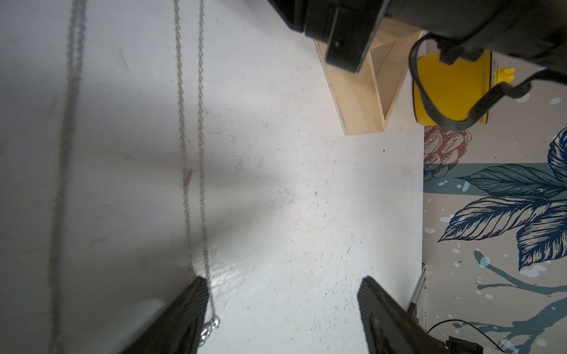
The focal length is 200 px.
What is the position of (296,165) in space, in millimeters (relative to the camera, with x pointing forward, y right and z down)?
(150, 11, -5)

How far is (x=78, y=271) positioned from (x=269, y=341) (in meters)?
0.115

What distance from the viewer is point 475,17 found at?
6.6 cm

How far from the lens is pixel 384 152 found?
0.309 meters

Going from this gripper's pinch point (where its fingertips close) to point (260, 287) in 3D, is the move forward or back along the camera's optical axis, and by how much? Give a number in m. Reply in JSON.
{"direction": "forward", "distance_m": 0.030}

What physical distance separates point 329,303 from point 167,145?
7.51 inches

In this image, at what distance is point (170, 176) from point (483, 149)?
750 mm

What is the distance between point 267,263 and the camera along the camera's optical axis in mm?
129

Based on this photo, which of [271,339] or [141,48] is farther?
[271,339]

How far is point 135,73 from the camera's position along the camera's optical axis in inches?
3.01

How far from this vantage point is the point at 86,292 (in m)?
0.068

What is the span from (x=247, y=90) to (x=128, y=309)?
109mm

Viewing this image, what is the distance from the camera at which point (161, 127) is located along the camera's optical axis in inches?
3.28

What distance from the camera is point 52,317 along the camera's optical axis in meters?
0.062

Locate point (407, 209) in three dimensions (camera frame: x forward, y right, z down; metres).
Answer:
(0.430, 0.270, 0.073)

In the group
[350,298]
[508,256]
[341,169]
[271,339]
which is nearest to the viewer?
[271,339]

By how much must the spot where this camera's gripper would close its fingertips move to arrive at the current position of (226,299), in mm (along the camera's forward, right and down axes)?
(13, -30, 14)

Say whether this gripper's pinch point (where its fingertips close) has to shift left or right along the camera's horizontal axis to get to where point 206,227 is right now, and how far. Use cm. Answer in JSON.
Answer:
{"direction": "left", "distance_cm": 3.8}

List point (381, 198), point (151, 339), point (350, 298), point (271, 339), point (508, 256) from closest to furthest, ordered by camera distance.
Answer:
point (151, 339) → point (271, 339) → point (350, 298) → point (381, 198) → point (508, 256)

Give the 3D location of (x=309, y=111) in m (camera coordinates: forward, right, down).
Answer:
(0.160, 0.022, -0.046)

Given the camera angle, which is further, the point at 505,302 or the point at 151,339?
the point at 505,302

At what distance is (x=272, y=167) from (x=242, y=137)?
0.028m

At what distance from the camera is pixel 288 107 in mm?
142

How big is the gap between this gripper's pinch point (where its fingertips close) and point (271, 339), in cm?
6.6

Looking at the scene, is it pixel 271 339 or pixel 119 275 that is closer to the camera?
pixel 119 275

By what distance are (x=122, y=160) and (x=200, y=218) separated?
39 millimetres

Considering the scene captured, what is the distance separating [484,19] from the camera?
0.066m
